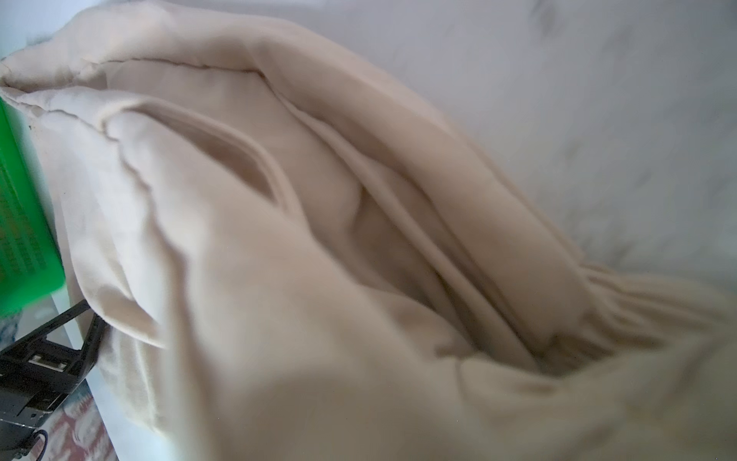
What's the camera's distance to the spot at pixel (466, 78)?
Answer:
Approximately 6.9 centimetres
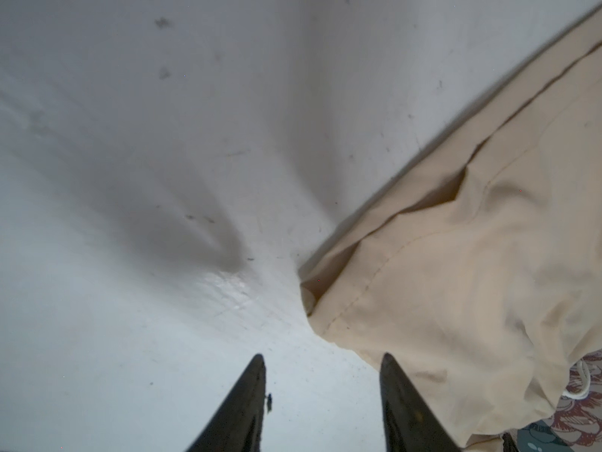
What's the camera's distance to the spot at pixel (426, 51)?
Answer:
Approximately 9.6 centimetres
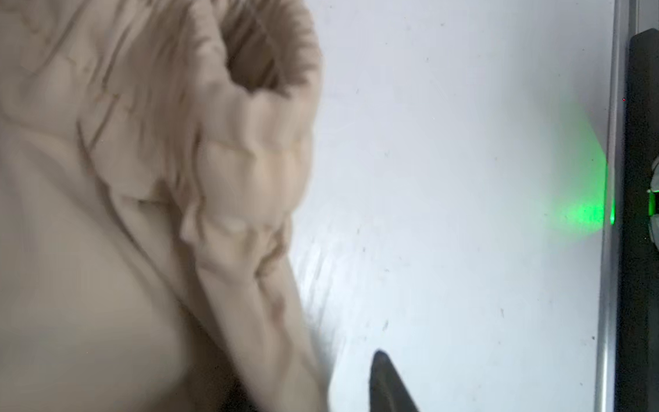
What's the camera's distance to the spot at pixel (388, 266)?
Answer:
Approximately 12.5 centimetres
